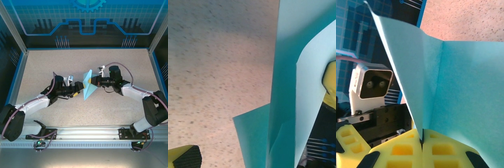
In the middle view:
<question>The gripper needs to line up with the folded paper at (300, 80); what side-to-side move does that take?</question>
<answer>0.6 in right</answer>
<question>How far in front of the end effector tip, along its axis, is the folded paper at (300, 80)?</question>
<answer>~0.4 in</answer>
